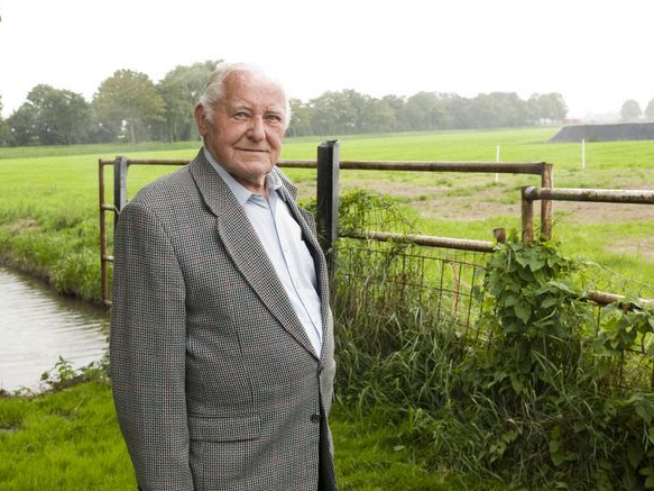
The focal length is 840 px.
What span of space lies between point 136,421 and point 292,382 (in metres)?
0.37

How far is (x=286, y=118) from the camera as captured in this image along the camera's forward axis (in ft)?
6.92

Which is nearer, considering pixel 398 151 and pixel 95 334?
pixel 95 334

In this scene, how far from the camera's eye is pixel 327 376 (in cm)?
213

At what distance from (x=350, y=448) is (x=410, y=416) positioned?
37 cm

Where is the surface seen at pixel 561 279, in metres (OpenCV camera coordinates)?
(1.08, 0.16, 3.91)

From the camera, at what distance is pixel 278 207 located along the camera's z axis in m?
2.19

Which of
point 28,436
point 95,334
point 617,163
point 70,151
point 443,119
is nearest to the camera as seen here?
point 28,436

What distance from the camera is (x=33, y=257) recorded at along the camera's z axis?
15.3m

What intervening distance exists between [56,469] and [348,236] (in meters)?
2.21

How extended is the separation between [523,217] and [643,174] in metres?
20.2

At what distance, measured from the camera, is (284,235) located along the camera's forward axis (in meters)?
2.12

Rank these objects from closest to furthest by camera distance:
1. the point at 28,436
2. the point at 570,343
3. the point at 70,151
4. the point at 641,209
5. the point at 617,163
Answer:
1. the point at 570,343
2. the point at 28,436
3. the point at 641,209
4. the point at 617,163
5. the point at 70,151

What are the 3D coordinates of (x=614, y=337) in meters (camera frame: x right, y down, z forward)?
(1.20, 0.38, 3.54)

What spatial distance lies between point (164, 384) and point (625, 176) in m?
21.2

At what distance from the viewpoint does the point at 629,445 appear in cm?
358

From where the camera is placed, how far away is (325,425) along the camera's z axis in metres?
2.14

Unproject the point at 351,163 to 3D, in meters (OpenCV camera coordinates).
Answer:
(0.16, -0.54, 5.51)

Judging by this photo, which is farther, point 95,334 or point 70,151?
point 70,151

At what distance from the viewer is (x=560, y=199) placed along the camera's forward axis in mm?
4078

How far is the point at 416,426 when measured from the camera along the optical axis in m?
4.40

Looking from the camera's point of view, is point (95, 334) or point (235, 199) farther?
point (95, 334)

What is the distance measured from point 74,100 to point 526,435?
49820 mm
